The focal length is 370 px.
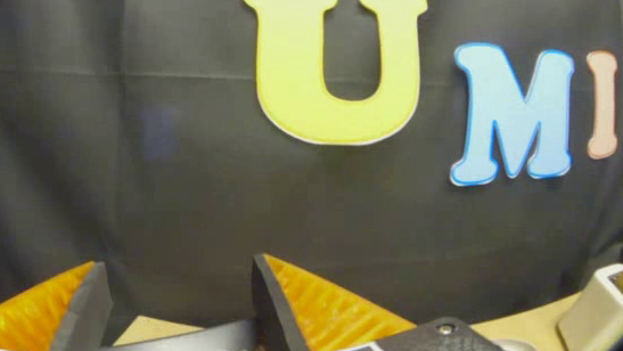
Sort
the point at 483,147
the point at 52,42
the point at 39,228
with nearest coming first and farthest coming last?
the point at 52,42 → the point at 39,228 → the point at 483,147

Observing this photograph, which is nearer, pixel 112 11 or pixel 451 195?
pixel 112 11

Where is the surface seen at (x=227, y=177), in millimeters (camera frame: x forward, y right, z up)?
(619, -144, -4)

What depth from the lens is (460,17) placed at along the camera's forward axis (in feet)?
2.181

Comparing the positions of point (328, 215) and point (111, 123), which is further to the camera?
point (328, 215)

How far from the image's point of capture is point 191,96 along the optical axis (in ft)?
1.903

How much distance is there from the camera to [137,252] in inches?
24.38

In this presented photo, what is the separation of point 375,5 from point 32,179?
0.762 m

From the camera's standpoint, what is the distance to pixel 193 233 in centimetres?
63.1

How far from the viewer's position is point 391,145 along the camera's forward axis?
0.673 m

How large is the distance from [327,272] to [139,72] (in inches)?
21.99

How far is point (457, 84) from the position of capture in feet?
2.237

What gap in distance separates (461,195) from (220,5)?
0.639 metres

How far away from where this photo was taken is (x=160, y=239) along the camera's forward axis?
622mm

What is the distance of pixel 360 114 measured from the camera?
624mm

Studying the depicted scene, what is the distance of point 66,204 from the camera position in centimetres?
57.3

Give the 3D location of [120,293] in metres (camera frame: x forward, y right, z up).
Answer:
(0.635, -0.352, -0.293)

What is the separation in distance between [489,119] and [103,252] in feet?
2.702

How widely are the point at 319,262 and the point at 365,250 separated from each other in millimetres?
91

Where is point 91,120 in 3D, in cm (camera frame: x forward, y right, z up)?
(55.0, -38.6, 10.1)

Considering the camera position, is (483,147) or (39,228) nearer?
(39,228)

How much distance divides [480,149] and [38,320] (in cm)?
76.8

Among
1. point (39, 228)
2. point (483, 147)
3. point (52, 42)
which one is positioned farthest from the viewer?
point (483, 147)
